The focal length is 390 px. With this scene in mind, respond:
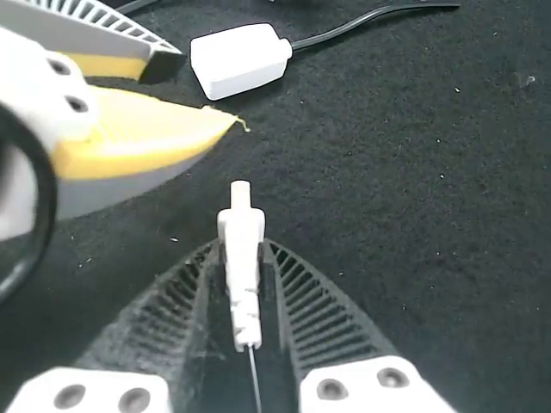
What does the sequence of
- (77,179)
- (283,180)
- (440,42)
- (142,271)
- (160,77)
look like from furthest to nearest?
(440,42) → (283,180) → (142,271) → (160,77) → (77,179)

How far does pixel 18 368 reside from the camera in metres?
0.174

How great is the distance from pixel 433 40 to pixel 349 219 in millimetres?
138

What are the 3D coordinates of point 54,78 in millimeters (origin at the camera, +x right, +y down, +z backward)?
(-41, -23, -74)

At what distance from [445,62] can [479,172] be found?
0.076 m

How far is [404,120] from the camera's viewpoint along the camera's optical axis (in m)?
0.234

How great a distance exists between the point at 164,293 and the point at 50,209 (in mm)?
35

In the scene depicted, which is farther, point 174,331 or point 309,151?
point 309,151

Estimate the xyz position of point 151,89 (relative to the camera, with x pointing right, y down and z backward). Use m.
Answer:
(-0.068, -0.064, -0.224)

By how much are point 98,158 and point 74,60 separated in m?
0.053

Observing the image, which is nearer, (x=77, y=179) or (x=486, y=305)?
(x=77, y=179)

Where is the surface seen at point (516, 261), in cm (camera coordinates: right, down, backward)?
(13.4, 3.3, -21.4)

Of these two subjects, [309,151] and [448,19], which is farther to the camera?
[448,19]

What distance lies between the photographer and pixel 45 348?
178 mm

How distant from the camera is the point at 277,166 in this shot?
21.7cm

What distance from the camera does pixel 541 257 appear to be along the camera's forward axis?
0.216 m

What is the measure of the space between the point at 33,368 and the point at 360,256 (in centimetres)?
16.3

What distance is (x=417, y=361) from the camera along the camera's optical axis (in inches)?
7.57

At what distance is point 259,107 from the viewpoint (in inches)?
8.94

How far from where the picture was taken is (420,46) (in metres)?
0.252

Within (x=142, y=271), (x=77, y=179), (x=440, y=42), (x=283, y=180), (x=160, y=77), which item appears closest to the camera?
(x=77, y=179)

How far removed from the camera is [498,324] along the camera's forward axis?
0.663ft

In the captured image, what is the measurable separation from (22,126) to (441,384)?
0.665 feet
